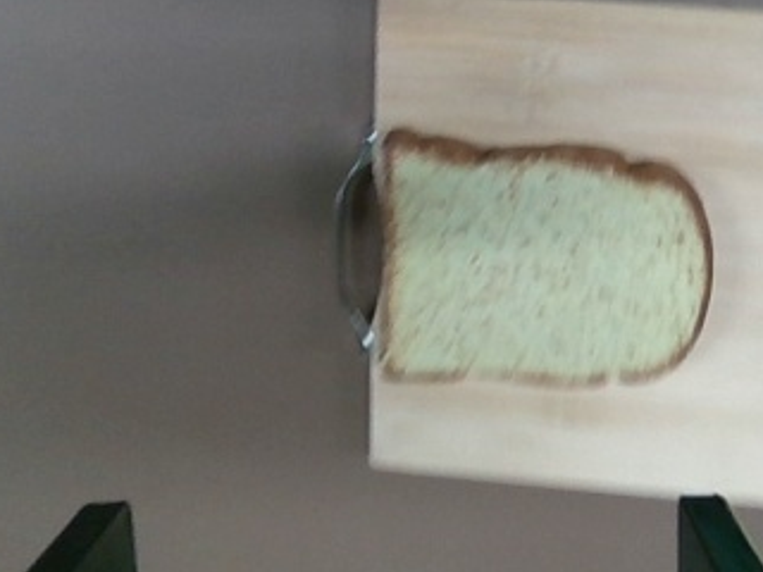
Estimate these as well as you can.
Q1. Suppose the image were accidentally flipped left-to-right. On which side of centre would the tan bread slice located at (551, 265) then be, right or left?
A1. left

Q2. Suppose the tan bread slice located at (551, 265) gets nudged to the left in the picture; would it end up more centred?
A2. yes

